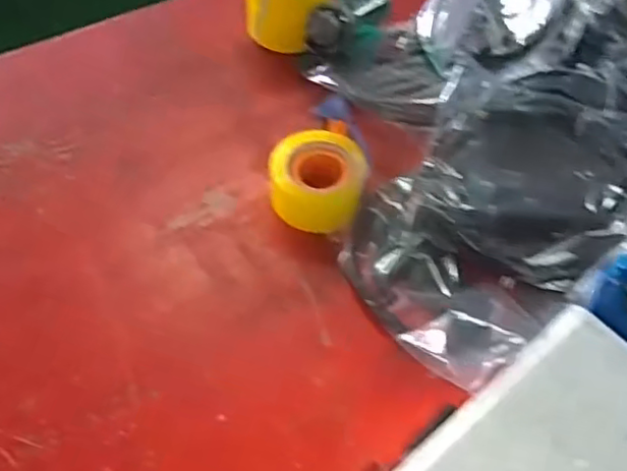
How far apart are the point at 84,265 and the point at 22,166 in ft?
0.569

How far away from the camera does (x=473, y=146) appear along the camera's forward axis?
0.809 meters

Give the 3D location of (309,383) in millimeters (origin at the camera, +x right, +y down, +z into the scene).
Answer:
(-3, 153, 689)

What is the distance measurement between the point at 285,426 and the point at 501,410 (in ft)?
0.694

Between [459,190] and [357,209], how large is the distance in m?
0.121

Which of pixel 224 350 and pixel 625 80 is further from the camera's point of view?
pixel 625 80

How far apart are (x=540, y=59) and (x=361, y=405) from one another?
0.491m

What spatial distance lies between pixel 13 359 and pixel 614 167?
0.697 m

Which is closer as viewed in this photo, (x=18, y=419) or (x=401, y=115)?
(x=18, y=419)

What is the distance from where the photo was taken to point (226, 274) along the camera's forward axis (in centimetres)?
76.6

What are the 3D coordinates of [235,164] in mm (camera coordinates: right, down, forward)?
(-104, -96, 895)

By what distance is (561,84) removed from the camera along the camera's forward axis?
0.810 metres

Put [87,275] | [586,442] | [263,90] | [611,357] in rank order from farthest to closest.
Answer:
[263,90], [87,275], [611,357], [586,442]

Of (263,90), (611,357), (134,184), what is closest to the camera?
(611,357)

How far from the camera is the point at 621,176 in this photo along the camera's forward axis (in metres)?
0.755

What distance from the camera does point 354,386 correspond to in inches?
27.00

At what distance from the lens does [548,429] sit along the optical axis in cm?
59.0

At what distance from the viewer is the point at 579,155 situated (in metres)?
0.778

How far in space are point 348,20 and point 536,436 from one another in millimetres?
608

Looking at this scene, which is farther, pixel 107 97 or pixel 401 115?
pixel 107 97

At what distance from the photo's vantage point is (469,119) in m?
0.818

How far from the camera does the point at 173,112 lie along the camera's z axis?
37.02 inches

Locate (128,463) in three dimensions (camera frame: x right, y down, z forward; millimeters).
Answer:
(-175, 217, 638)
